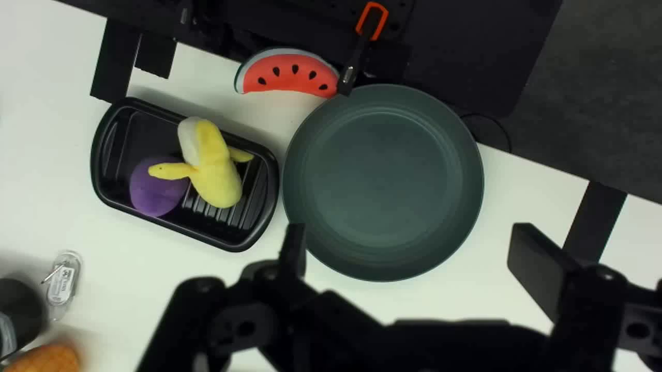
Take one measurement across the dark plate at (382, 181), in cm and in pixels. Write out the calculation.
Actual size ≈ 25.3 cm
Opposite edges: (330, 99), (437, 265)
Apparent size = √((437 - 330)² + (265 - 99)²) = 197 px
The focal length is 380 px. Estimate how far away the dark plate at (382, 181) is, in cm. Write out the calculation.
Distance from the camera = focal length × actual size / apparent size = 380 × 25.3 / 197 = 48.8 cm
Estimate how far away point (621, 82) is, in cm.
115.8
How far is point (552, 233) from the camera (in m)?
0.494
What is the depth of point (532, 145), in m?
1.213
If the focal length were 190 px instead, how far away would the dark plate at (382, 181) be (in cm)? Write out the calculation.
Distance from the camera = focal length × actual size / apparent size = 190 × 25.3 / 197 = 24.4 cm
